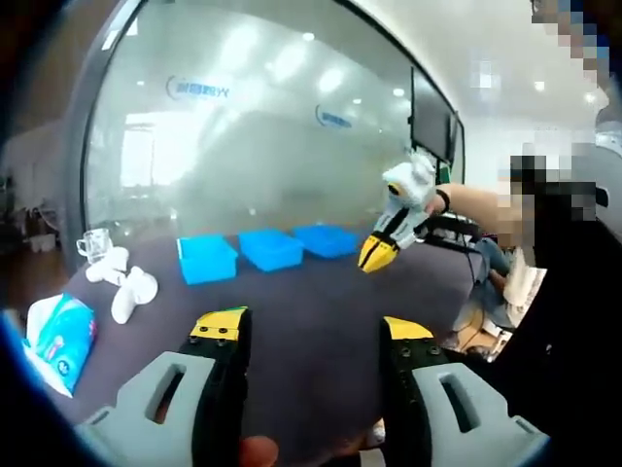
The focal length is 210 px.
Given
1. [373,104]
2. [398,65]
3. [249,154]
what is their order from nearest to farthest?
[249,154] < [373,104] < [398,65]

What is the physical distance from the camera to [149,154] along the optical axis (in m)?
0.463

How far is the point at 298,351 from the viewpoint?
21.4cm

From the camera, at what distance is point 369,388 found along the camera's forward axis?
0.159 meters

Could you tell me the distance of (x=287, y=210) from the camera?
0.859 metres

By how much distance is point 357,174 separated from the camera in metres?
1.092

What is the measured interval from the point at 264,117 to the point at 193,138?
0.284 metres

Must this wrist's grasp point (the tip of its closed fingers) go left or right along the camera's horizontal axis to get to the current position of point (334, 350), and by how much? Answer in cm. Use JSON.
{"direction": "right", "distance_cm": 2.4}

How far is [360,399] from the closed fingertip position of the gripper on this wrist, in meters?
0.128

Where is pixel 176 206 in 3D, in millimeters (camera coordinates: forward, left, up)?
(566, 467, 64)

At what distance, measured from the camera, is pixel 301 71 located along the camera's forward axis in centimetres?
73.5

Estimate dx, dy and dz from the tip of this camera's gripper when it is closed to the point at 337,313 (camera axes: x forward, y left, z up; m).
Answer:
(0.177, -0.034, -0.086)

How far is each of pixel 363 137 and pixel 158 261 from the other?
3.643ft

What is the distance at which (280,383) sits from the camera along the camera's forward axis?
0.533 feet

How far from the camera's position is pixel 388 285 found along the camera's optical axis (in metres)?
0.402

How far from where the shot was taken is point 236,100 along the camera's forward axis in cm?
60.7

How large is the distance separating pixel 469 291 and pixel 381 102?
1.217m

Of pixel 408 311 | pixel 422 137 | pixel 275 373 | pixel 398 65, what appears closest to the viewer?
pixel 275 373

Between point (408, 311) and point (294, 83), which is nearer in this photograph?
point (408, 311)

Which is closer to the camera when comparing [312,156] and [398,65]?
[312,156]

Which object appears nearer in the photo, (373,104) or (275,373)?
(275,373)

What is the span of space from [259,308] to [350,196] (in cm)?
89.0

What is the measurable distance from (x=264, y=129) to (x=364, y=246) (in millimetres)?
613

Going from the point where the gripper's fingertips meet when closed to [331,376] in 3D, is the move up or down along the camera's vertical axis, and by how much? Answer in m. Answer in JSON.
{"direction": "down", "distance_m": 0.110}

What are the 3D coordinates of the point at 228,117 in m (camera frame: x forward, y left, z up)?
(0.609, 0.313, 0.384)

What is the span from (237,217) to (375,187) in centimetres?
84.9

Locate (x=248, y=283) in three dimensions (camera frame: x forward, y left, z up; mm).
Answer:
(374, 134, -111)
